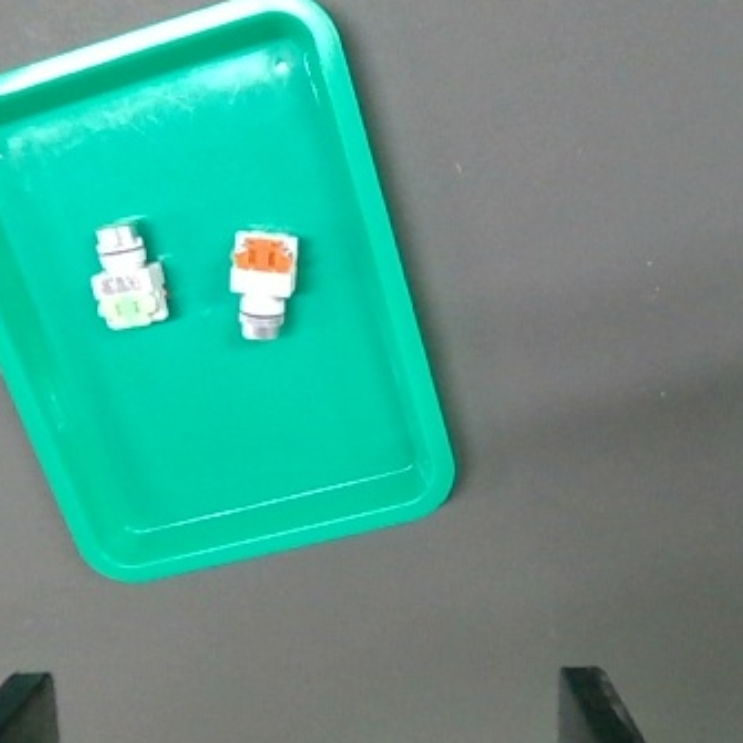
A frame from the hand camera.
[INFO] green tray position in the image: (x=163, y=462)
